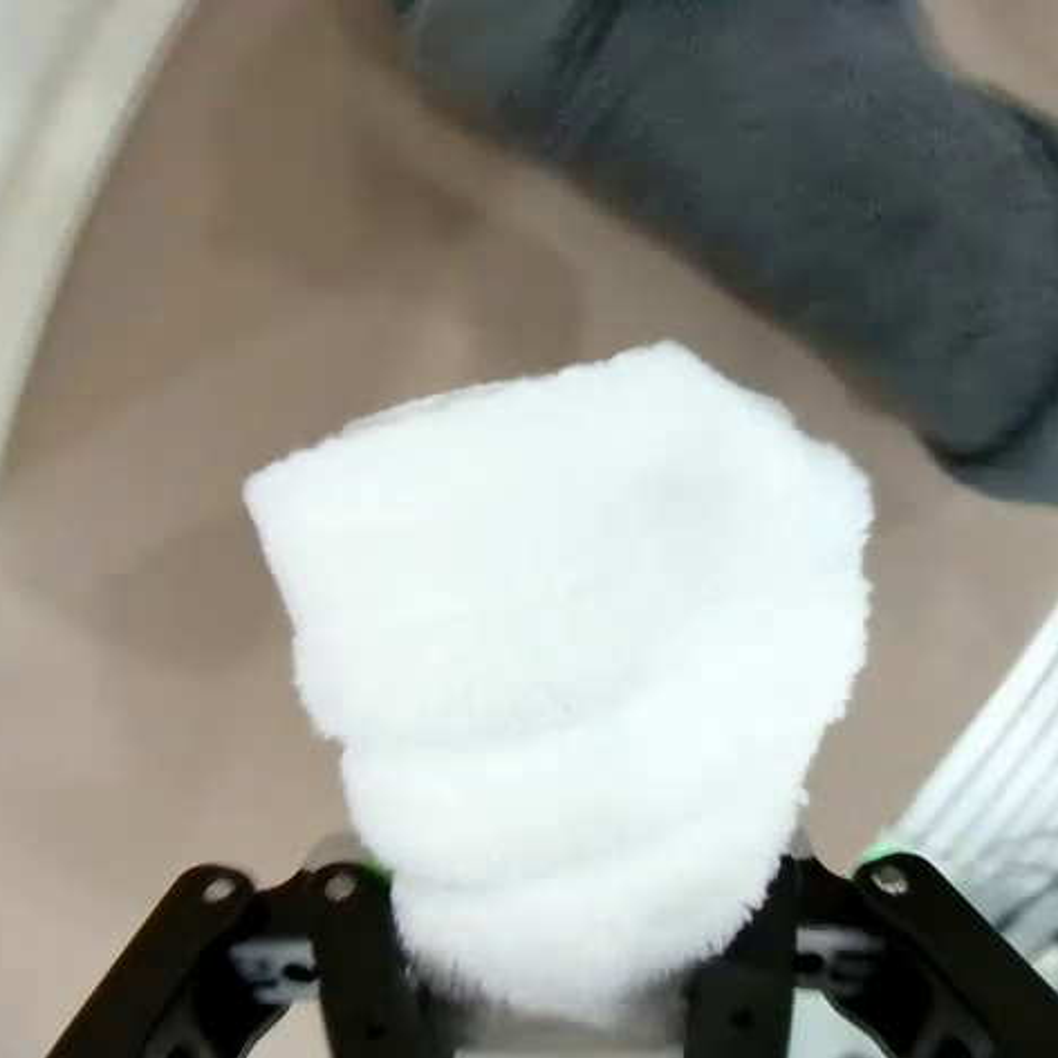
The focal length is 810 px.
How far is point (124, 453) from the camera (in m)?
0.197
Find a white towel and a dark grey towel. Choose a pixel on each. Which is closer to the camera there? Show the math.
White towel: at (574, 588), depth ≈ 8.4 cm
Dark grey towel: at (895, 211), depth ≈ 12.9 cm
Compare the depths: 8.4 < 12.9
Answer: white towel
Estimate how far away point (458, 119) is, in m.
0.179
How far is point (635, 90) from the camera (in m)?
0.122
